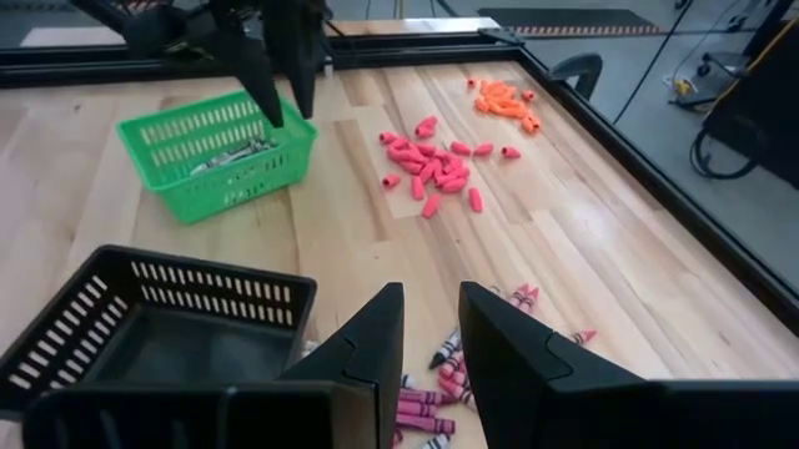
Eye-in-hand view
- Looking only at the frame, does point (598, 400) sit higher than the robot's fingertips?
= no
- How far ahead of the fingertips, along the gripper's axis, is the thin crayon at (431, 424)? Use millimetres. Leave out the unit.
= 103
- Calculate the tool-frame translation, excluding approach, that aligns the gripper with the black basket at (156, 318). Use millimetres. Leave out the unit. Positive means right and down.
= (-191, 112)
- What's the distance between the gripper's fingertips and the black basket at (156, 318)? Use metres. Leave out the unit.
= 0.273
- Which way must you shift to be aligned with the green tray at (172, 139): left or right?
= left
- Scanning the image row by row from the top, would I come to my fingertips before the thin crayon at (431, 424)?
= yes
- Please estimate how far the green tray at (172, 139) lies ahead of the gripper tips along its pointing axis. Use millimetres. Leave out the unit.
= 312
